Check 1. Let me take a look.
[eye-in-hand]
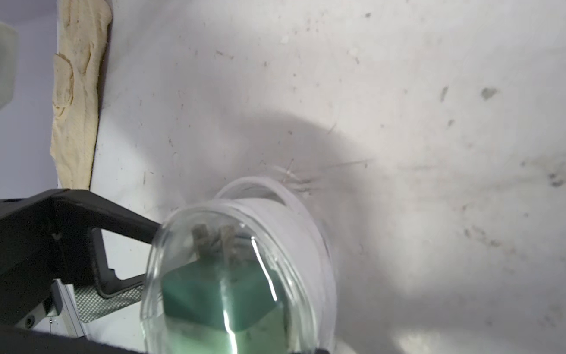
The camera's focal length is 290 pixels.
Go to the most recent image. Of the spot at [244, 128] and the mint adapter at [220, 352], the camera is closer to the mint adapter at [220, 352].
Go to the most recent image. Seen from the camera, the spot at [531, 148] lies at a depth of 0.064 m.
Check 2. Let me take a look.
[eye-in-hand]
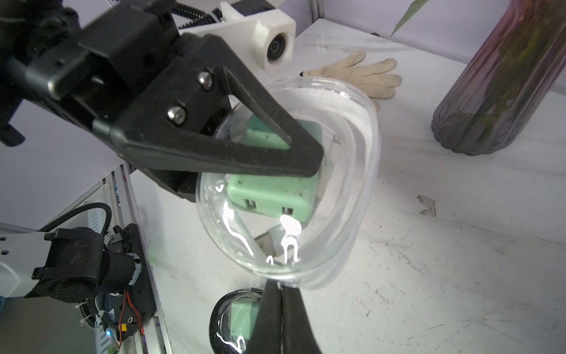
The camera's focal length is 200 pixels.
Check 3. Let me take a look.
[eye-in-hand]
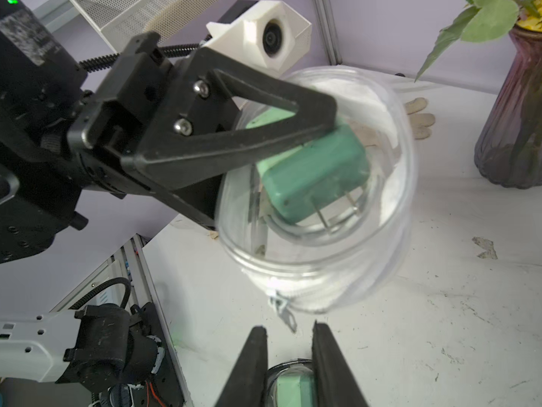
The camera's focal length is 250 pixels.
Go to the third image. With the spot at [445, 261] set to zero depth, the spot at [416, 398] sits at -0.056 m.
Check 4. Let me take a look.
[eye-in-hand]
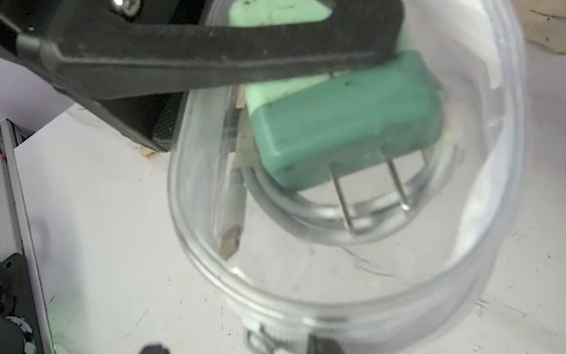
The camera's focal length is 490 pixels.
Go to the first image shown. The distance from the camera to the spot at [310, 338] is 0.088 m.
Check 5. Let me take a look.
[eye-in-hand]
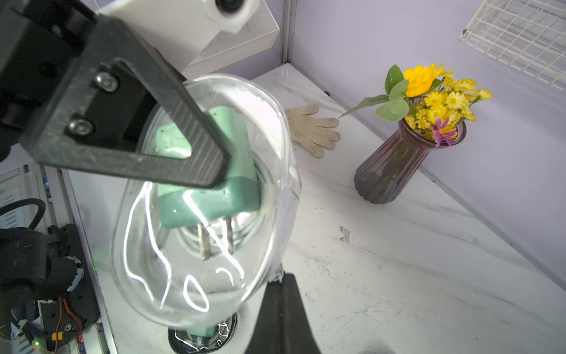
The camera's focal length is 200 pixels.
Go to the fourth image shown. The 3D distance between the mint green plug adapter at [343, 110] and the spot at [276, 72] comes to 0.017 m.
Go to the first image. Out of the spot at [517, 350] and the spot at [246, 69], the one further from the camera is the spot at [246, 69].
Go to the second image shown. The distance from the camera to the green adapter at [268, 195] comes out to 0.087 m.
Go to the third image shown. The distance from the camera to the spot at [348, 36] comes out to 0.665 m.
